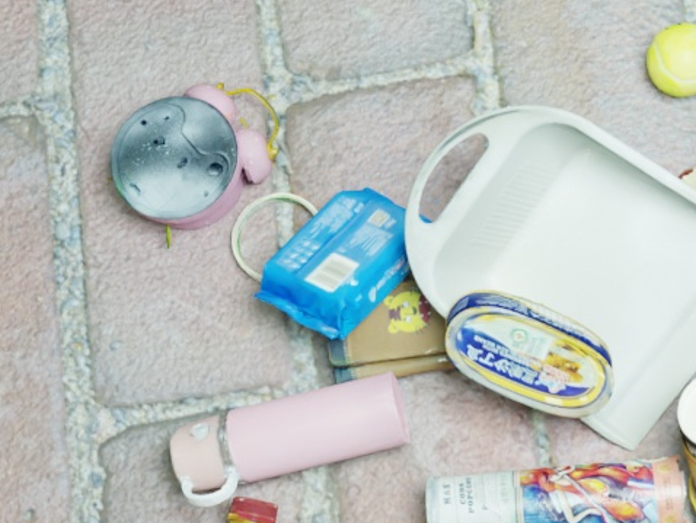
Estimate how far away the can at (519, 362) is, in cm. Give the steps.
Edges: (448, 314), (611, 393)
Real size across the view ≈ 15.0 cm
Apparent size = √((611 - 448)² + (393 - 314)²) = 181 px
Focal length ≈ 1340 px
Depth = focal length × real size / apparent size = 1340 × 15.0 / 181 = 111.0 cm
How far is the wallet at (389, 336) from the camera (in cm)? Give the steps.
Edges: (326, 347), (445, 326)
Real size across the view ≈ 10.7 cm
Apparent size = √((445 - 326)² + (347 - 326)²) = 121 px
Depth = focal length × real size / apparent size = 1340 × 10.7 / 121 = 118.5 cm
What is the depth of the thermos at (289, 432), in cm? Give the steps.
Edges: (173, 472), (401, 400)
Real size across the view ≈ 20.5 cm
Apparent size = √((401 - 173)² + (472 - 400)²) = 239 px
Depth = focal length × real size / apparent size = 1340 × 20.5 / 239 = 114.9 cm
